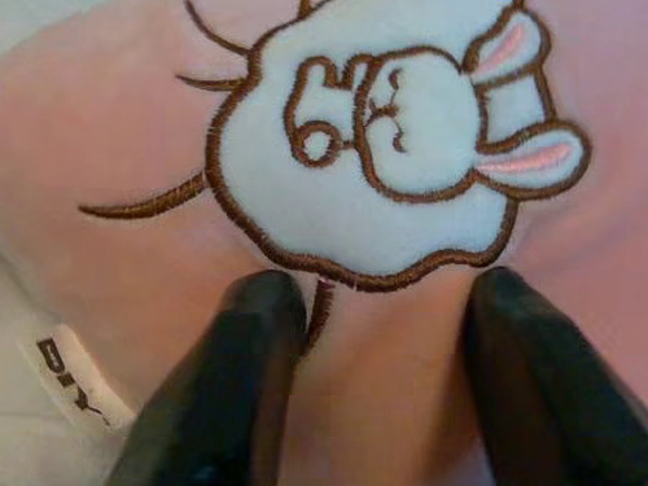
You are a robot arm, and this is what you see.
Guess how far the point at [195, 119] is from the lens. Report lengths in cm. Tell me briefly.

11.2 cm or so.

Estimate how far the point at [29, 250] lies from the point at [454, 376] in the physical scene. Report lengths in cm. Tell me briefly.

Roughly 9.6 cm in a straight line.

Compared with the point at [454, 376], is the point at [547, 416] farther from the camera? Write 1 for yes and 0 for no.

0

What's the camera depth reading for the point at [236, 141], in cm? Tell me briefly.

Somewhere near 10.9 cm.

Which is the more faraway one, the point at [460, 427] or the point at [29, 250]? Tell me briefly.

That's the point at [29, 250].

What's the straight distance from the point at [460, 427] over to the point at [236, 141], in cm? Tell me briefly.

Somewhere around 7.1 cm.

